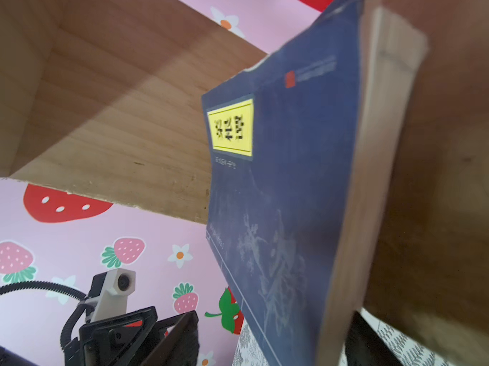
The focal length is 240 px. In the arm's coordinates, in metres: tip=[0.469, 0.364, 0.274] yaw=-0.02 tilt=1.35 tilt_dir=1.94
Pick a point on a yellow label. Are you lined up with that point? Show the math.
Yellow label: pixel (230, 120)
Where the gripper would land, going straight down: (290, 330)
Gap right in the image ≈ -0.019 m
Gap up in the image ≈ 0.127 m
Image right, in the arm's axes = (cos(yaw), sin(yaw)) = (cos(-0.02), sin(-0.02)) = (1.000, -0.020)
Image up, in the arm's axes = (-sin(yaw), cos(yaw)) = (0.020, 1.000)
Move = gap right × image right + gap up × image up = -0.019 × (1.000, -0.020) + 0.127 × (0.020, 1.000) = (-0.016, 0.127) m
Goal = tip + move = (0.469, 0.364) + (-0.016, 0.127) = (0.453, 0.491) m
Length of the move = √((-0.016)² + 0.127²) = 0.128 m
Lined up (within 0.02 m)? 0.128 ≥ 0.02, so no
